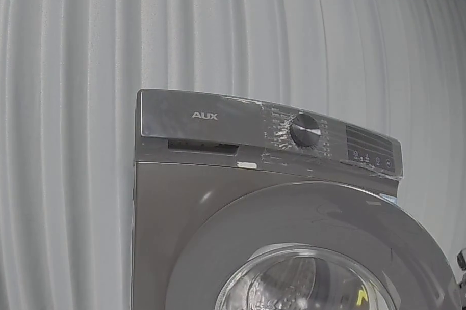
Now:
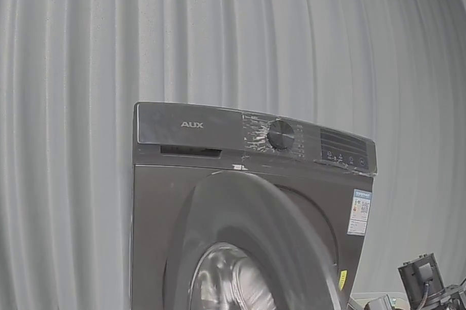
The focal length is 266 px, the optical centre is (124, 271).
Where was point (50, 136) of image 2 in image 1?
[45, 132]
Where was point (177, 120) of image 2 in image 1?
[188, 110]
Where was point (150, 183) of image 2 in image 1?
[155, 182]
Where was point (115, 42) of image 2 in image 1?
[116, 31]
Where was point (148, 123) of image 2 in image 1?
[153, 114]
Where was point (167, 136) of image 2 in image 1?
[176, 129]
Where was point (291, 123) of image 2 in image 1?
[316, 118]
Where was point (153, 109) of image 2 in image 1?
[159, 97]
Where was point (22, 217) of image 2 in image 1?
[14, 219]
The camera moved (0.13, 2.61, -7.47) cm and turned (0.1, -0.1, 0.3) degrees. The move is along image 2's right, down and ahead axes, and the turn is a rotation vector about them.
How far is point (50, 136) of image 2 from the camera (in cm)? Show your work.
Same point in image 1: (45, 132)
Lens distortion: too large to triangulate
Depth by eye ~ 94.8 cm
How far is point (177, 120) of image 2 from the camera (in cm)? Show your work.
Same point in image 1: (188, 110)
Lens distortion: too large to triangulate
Depth by eye ~ 46.1 cm
